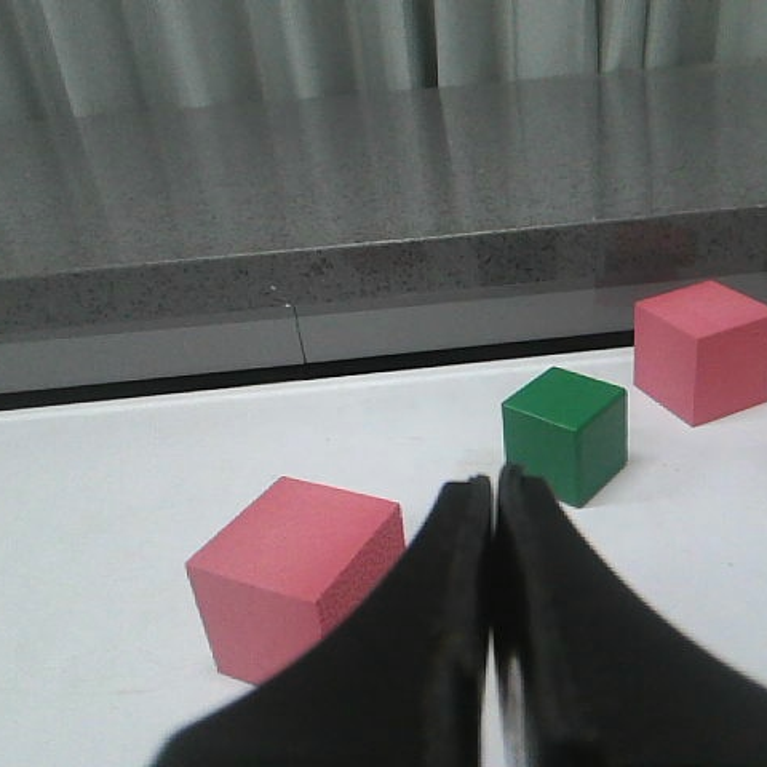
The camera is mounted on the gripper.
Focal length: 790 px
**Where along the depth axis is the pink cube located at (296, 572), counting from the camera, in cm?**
29.5 cm

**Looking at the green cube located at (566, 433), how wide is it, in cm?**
6.6 cm

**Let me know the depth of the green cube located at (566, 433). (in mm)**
388 mm

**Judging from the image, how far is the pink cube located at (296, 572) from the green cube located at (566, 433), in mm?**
150 mm

